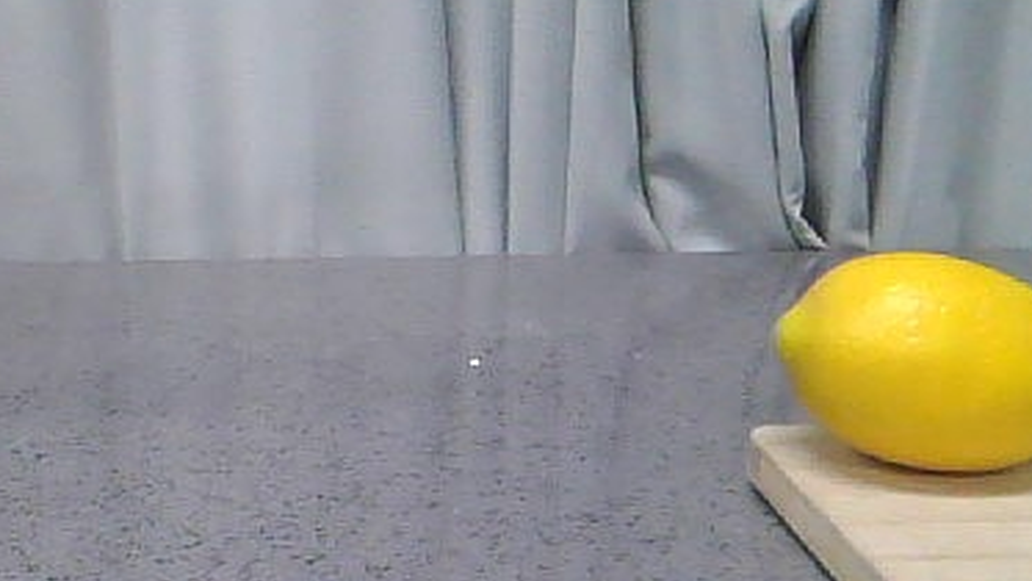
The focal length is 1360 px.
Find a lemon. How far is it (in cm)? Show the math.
Pixel: (933, 361)
Endpoints: (909, 463), (960, 259)
Apparent span = sqrt((960 - 909)**2 + (463 - 259)**2) = 210 px
Physical span ~ 6.1 cm
Distance from the camera = focal length * physical span / apparent span = 1360 * 6.1 / 210 = 39.5 cm
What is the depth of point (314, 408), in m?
0.533
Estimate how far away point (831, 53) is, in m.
0.742
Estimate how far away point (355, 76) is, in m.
0.748
